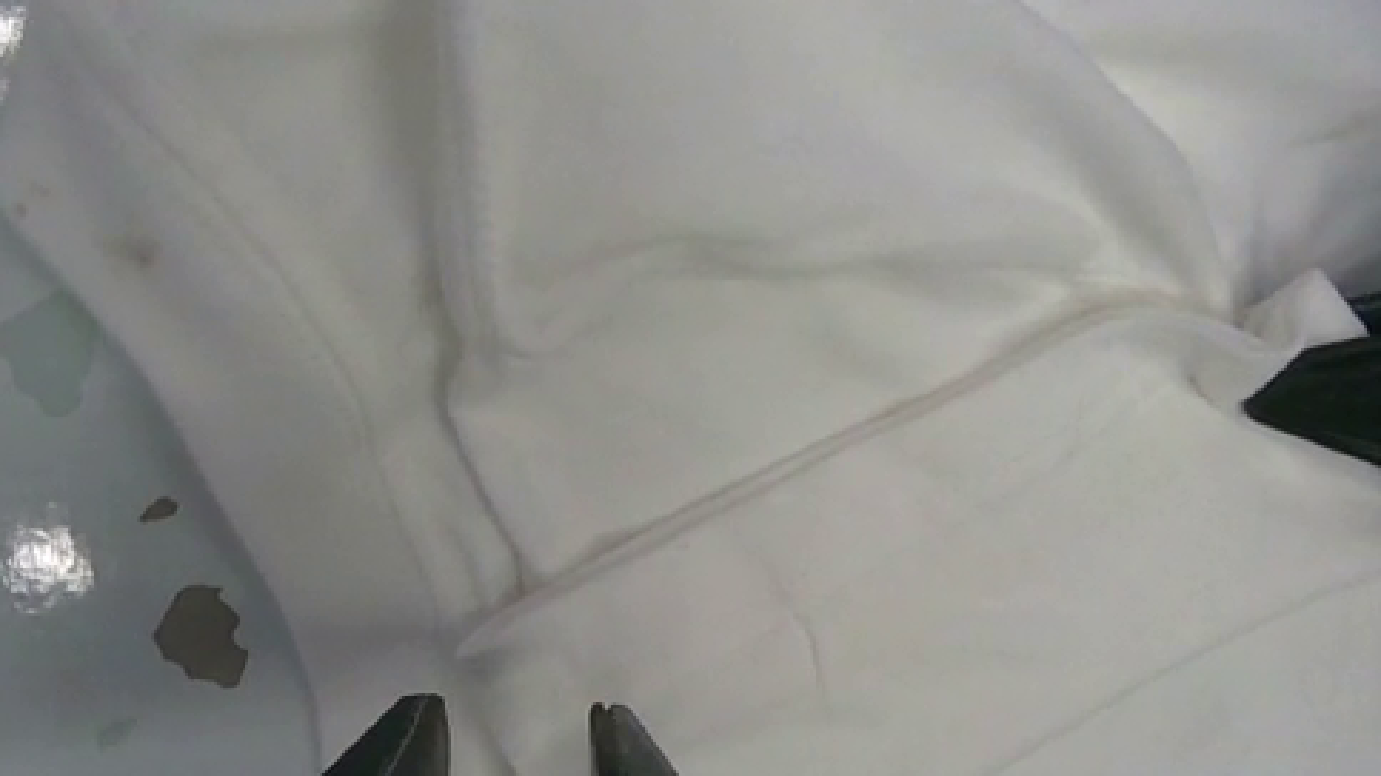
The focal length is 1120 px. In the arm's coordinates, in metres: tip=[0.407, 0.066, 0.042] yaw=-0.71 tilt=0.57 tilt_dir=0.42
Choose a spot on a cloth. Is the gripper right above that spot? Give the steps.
Cloth: at (714, 289)
Spot straight below the gripper: (477, 644)
Error right in the image ≈ 0.032 m
Error up in the image ≈ 0.054 m
Image right, in the arm's axes = (cos(yaw), sin(yaw)) = (cos(-0.71), sin(-0.71)) = (0.758, -0.652)
Image up, in the arm's axes = (-sin(yaw), cos(yaw)) = (0.652, 0.758)
Move = error right × image right + error up × image up = 0.032 × (0.758, -0.652) + 0.054 × (0.652, 0.758) = (0.059, 0.020) m
Target = tip + move = (0.407, 0.066) + (0.059, 0.020) = (0.466, 0.086) m
Length of the move = √(0.059² + 0.020²) = 0.062 m
Lined up (within 0.02 m)? 0.062 ≥ 0.02, so no
